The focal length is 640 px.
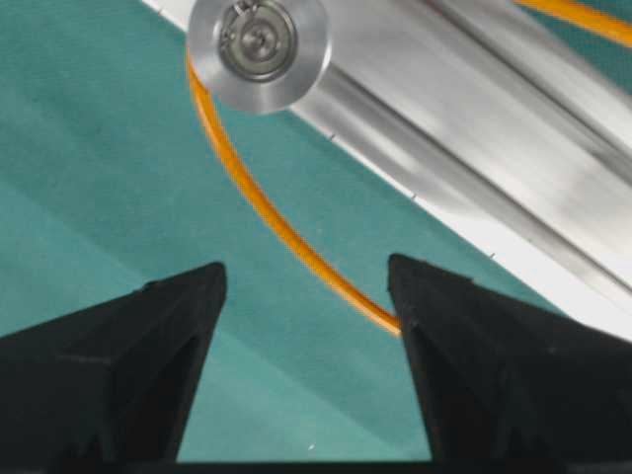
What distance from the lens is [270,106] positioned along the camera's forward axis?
148 mm

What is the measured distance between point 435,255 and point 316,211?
4.4cm

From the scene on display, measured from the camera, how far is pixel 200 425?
259 millimetres

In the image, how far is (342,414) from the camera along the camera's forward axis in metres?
0.251

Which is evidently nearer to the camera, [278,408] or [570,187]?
[570,187]

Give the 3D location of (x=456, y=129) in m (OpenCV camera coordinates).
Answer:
(0.041, -0.033, 0.182)

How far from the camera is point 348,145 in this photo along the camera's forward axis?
18.6 cm

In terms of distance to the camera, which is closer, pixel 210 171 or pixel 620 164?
pixel 620 164

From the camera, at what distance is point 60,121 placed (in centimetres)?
21.6

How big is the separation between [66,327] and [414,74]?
12.3 cm

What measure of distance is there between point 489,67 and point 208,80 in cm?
7.9

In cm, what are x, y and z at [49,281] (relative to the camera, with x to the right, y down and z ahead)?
(-9.8, 1.3, 23.9)

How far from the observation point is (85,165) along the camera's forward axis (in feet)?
0.726

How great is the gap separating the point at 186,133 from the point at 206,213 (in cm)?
2.9

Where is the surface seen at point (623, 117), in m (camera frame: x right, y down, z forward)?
(0.086, -0.036, 0.177)

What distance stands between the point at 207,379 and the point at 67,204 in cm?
8.4

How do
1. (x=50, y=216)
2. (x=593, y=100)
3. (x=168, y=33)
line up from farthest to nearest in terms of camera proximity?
(x=50, y=216) > (x=168, y=33) > (x=593, y=100)

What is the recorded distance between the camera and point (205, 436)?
0.855 ft

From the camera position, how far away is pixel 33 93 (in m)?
0.214

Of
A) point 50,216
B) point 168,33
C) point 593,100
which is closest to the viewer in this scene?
point 593,100

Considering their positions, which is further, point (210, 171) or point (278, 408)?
point (278, 408)

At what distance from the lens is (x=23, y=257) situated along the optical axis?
0.773 ft
